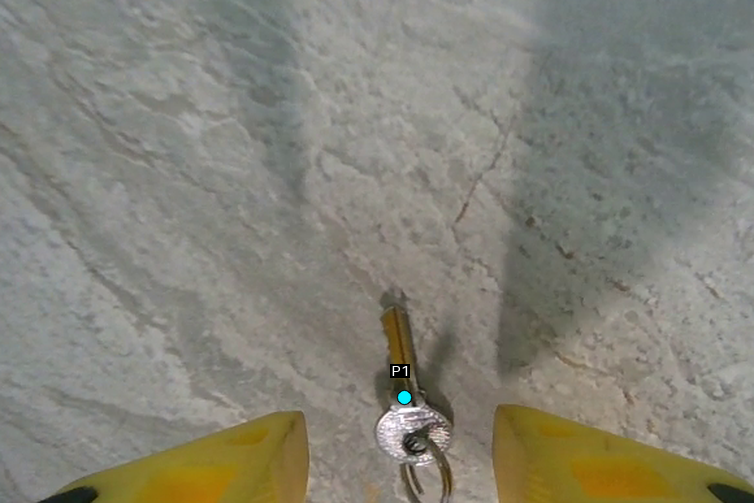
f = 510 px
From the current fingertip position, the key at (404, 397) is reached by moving 0cm right, 0cm up and 1cm forward.
